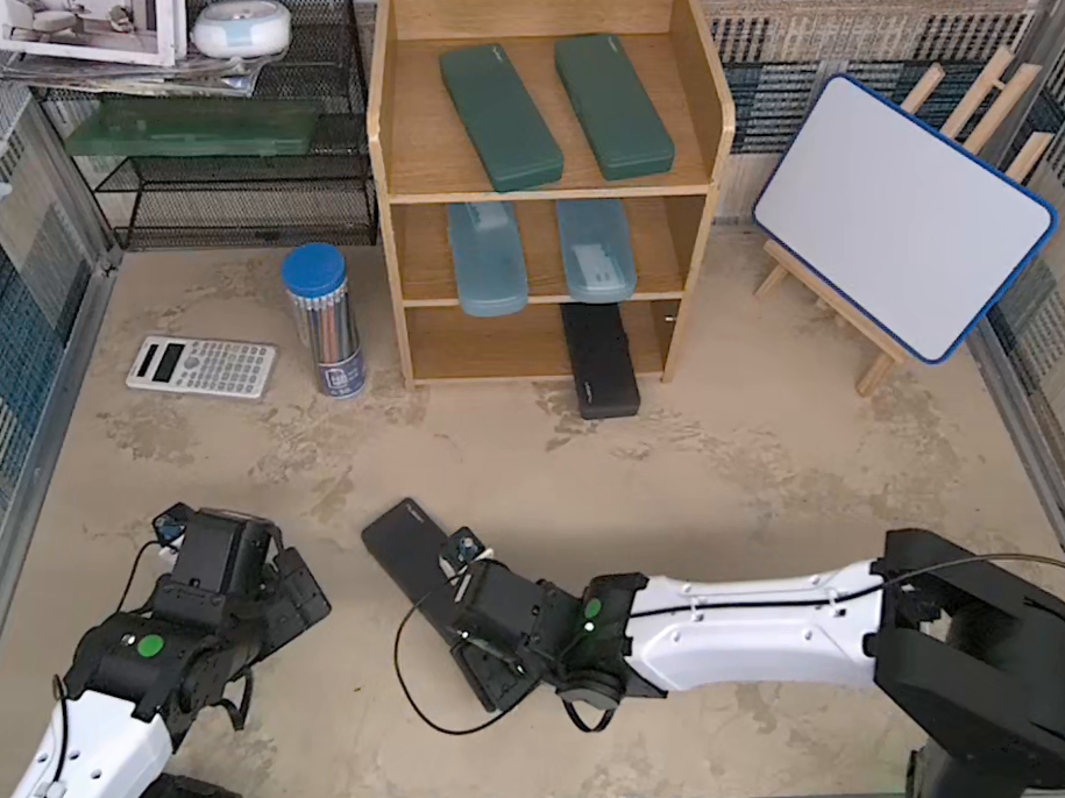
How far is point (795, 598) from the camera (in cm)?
52.8
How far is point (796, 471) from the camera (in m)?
1.000
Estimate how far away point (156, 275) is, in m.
1.211
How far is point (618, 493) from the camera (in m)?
0.992
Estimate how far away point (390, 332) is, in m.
0.975
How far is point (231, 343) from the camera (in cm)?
110.4
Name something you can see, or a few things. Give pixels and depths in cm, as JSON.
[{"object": "black wire rack", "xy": [198, 200], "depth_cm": 121.1}, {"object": "blue-lid pencil canister", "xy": [316, 276], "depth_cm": 93.3}, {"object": "wooden easel", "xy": [980, 114], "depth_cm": 91.4}, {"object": "green cutting mat", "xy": [134, 127], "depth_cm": 100.2}, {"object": "white board blue frame", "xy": [942, 236], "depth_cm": 89.2}, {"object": "white round device", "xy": [229, 28], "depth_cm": 88.8}]
